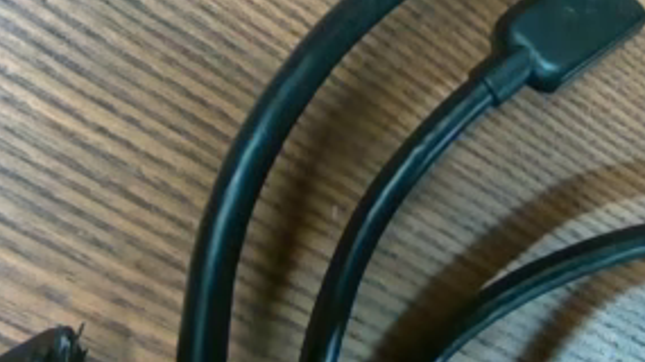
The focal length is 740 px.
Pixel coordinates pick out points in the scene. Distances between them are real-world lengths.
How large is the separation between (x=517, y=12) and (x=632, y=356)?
71 mm

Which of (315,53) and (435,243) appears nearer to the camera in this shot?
(315,53)

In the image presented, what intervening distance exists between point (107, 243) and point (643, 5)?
93 millimetres

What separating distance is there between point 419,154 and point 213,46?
0.04 m

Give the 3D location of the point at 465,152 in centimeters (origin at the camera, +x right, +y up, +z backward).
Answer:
(2.4, 0.5, -12.2)

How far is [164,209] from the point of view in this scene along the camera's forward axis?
11.3 cm

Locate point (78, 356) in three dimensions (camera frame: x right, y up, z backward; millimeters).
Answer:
(-31, -23, -102)

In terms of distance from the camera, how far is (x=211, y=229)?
3.85 inches

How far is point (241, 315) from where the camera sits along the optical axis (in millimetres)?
119

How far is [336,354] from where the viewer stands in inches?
4.53

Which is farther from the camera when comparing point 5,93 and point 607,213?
point 607,213

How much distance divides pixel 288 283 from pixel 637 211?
0.07 metres

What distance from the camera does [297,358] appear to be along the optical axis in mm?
122

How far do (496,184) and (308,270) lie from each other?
3.5cm

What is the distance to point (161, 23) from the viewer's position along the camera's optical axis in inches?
4.23

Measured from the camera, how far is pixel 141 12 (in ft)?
0.35

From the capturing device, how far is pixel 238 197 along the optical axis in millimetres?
98

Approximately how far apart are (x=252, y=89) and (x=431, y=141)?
0.03 m

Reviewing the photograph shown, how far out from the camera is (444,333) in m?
0.12

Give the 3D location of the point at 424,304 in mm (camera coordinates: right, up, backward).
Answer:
(18, -21, -126)
